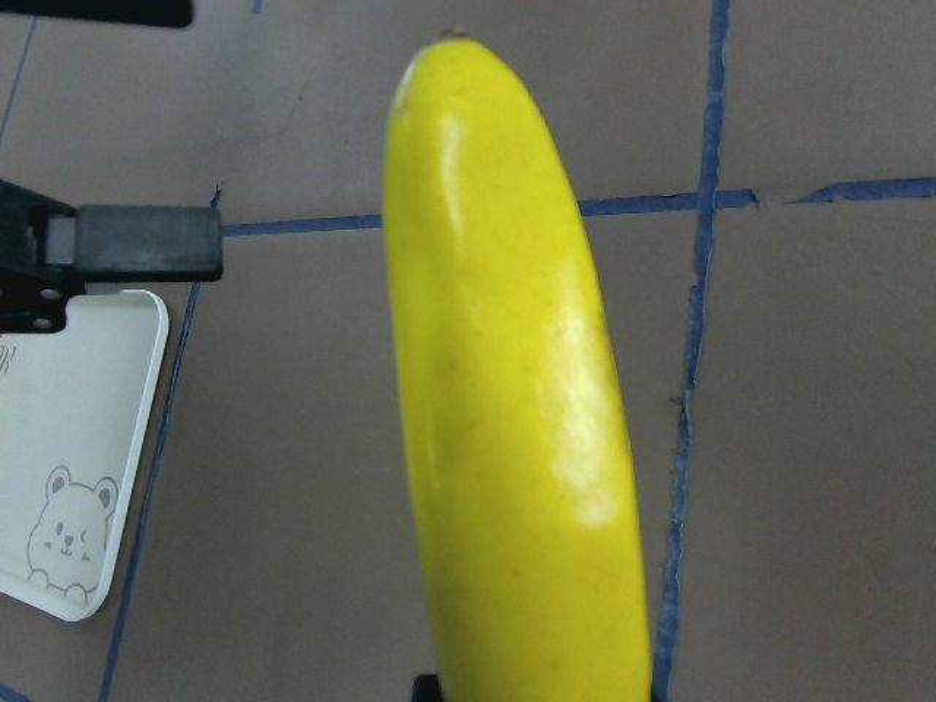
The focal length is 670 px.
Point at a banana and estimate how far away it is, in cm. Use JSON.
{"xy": [518, 449], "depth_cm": 10.8}
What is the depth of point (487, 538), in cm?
10.9
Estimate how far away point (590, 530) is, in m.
0.109
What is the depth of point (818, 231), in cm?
33.7
